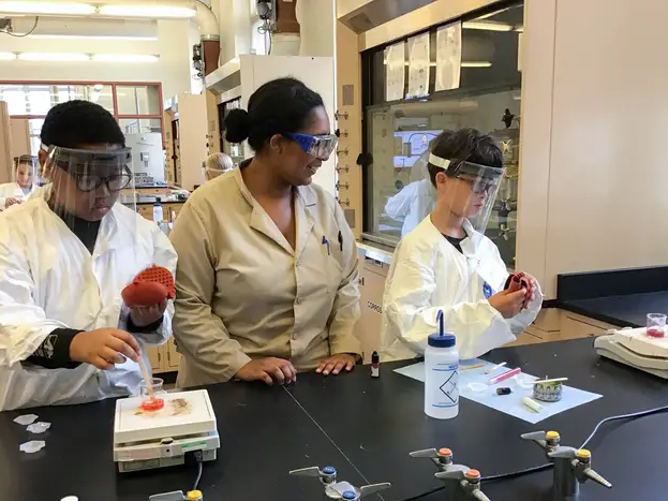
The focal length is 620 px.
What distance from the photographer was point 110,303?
1330 millimetres

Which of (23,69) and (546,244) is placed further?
(23,69)

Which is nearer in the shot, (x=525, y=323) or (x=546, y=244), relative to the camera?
(x=525, y=323)

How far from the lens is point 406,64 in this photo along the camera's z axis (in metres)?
2.83

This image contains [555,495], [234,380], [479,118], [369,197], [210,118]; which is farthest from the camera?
[210,118]

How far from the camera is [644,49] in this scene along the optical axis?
82.4 inches

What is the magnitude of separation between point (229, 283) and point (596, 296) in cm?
130

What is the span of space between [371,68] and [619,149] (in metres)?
1.45

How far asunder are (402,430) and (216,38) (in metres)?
6.38

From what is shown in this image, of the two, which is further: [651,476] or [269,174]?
[269,174]

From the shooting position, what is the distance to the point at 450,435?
1130 mm

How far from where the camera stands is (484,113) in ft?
7.99

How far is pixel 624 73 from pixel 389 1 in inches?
42.8

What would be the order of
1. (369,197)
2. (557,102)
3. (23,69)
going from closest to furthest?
(557,102) → (369,197) → (23,69)

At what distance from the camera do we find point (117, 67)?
9.38 metres

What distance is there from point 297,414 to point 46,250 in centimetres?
62

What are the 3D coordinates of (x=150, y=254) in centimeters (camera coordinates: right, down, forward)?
(-43, 1, 145)

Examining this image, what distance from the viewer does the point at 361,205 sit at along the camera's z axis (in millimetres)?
3257

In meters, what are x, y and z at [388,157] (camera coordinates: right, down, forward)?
(0.28, -0.47, 3.14)

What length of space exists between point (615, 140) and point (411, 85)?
1007 millimetres

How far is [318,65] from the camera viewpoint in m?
4.12

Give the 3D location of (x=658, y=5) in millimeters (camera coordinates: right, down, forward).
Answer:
(1088, -820, 2099)

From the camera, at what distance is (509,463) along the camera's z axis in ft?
3.35
